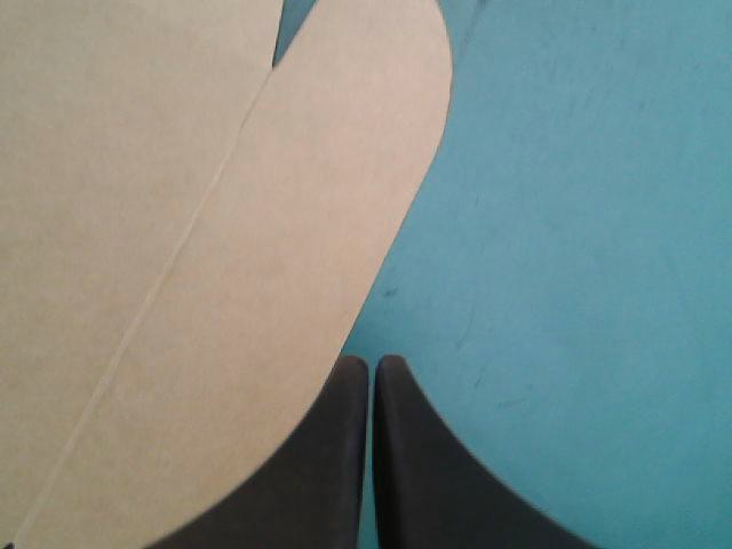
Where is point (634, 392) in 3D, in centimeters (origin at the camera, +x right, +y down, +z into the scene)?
(14.3, 7.7, 30.2)

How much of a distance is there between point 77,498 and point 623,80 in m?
0.359

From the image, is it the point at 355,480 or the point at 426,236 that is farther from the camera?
the point at 426,236

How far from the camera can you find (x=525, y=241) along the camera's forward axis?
30.8cm

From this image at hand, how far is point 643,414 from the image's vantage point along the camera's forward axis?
301mm

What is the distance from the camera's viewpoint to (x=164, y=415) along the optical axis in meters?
0.280

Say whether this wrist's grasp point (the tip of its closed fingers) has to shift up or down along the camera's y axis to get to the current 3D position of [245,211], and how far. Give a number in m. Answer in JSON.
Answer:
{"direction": "up", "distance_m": 0.052}

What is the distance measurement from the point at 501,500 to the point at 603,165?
0.283 m

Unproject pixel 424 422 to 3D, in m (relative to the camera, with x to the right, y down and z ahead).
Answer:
(0.010, 0.028, 0.091)

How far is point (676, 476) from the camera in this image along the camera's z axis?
0.299 m

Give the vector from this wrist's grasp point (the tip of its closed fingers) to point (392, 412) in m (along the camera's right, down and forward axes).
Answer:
(0.003, -0.005, -0.029)

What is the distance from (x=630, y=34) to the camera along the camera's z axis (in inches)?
12.85

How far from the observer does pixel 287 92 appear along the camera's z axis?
0.306m

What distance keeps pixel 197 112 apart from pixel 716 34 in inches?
11.79

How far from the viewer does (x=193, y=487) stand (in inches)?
10.87

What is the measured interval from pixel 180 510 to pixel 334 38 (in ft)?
0.837

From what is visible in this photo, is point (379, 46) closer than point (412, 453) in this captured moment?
No

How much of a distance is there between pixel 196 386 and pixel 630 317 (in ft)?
0.757

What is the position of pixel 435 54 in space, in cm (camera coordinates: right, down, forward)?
(3.9, -10.8, 31.7)

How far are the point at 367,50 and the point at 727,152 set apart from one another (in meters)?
0.212

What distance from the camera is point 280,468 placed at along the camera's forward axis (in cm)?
7.7

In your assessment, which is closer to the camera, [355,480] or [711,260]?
[355,480]

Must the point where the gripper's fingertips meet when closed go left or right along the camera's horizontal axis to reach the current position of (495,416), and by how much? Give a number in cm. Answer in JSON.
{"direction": "right", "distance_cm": 6.6}

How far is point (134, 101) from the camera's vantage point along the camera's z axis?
0.299m

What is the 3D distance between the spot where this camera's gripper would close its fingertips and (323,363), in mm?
171
